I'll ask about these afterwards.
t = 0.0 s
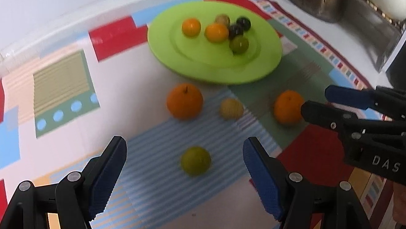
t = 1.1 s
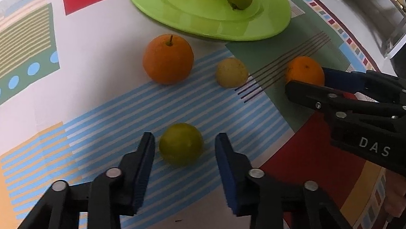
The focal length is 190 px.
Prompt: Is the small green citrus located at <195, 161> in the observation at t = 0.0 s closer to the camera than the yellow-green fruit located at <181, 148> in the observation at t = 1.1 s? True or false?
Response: False.

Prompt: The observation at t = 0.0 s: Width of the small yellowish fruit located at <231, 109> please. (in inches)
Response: 1 inch.

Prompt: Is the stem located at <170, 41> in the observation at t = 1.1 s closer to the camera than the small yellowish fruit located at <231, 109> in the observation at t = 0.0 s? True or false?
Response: True.

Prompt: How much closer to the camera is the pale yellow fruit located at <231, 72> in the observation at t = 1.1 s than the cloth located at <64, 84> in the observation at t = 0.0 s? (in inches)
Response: 4 inches.

